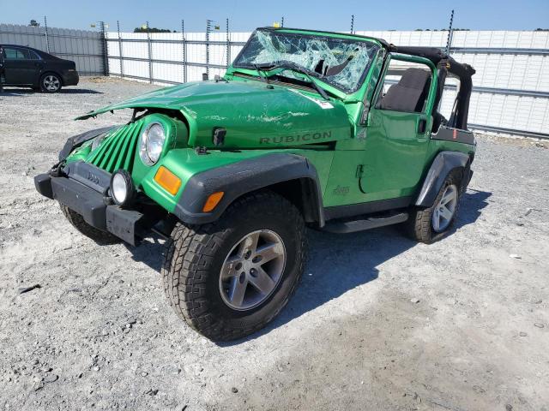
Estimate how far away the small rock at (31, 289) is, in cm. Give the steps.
Edge pixels: (19, 291), (41, 285)
Real size ≈ 17.3 cm
Size in the image = √((41 - 19)² + (291 - 285)²) = 23 px
Focal length ≈ 450 px
Depth = focal length · real size / size in the image = 450 · 17.3 / 23 = 338.5 cm
